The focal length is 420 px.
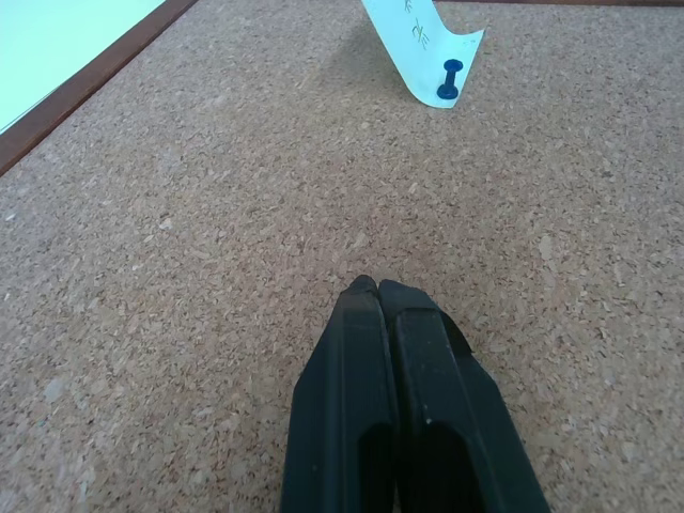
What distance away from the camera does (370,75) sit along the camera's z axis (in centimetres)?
16.9

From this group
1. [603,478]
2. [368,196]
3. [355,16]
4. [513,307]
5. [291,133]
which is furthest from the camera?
[355,16]

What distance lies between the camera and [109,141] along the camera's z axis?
162mm

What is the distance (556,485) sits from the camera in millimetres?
79

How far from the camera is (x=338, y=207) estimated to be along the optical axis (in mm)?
127

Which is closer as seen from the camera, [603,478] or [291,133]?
[603,478]

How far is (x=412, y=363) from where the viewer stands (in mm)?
66

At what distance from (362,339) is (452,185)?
0.073 m

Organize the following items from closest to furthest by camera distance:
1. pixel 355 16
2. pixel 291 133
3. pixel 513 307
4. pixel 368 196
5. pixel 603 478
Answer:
pixel 603 478 → pixel 513 307 → pixel 368 196 → pixel 291 133 → pixel 355 16

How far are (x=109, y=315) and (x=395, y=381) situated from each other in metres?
0.086

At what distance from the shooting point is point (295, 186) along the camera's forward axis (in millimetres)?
135

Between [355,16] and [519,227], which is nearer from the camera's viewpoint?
[519,227]

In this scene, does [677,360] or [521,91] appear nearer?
[677,360]

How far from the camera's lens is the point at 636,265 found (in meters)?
0.105

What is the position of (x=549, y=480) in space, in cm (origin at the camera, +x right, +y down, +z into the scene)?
(4.0, 4.2, 7.9)

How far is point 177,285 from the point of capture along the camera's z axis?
11.6cm

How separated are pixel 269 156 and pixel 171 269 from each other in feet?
0.170

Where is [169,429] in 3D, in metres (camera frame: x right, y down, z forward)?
(-0.038, 0.038, 0.093)

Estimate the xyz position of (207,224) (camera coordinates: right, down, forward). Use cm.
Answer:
(-4.1, -1.1, 12.9)

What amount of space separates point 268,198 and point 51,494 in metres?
0.091

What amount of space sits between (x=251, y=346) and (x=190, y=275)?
3.1 centimetres

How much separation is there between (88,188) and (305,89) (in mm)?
89

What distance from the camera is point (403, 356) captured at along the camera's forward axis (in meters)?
0.067
